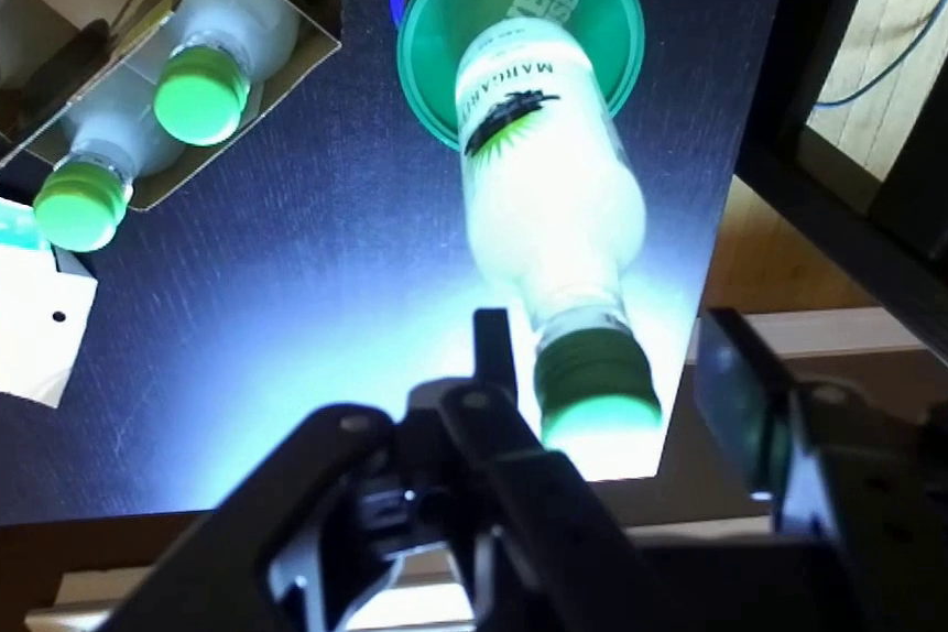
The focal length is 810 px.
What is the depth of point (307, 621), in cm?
9.7
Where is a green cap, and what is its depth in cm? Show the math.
Location: (202, 91)
Opposite edges: (186, 142), (217, 49)
Size in pixels = √((217 - 186)² + (142 - 49)²) = 98 px
Physical size ≈ 2.9 cm
Distance = focal length · physical size / size in pixels = 810 · 2.9 / 98 = 24.0 cm
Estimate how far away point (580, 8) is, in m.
0.276
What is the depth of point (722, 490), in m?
1.326
